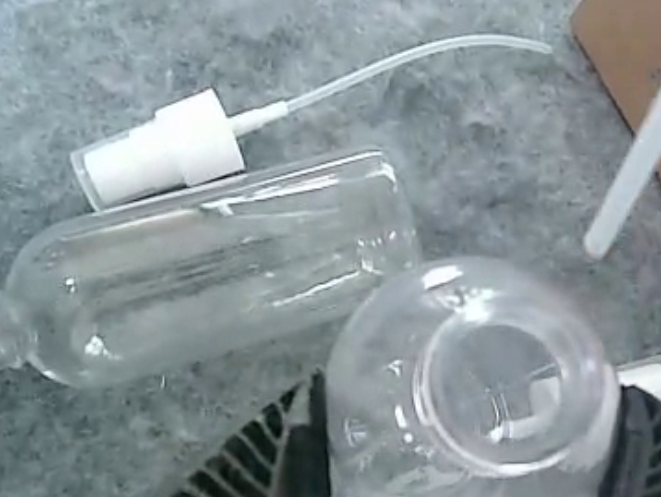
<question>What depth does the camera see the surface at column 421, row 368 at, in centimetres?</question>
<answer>approximately 12.5 centimetres</answer>
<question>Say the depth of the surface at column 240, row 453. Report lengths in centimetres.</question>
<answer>approximately 11.6 centimetres</answer>
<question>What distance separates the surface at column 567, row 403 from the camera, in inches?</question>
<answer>approximately 4.8 inches</answer>
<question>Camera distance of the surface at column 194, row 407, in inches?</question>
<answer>approximately 9.1 inches</answer>
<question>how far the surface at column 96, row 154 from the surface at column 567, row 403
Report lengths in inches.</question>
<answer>approximately 6.3 inches</answer>
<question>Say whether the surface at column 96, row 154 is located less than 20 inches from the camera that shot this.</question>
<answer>yes</answer>
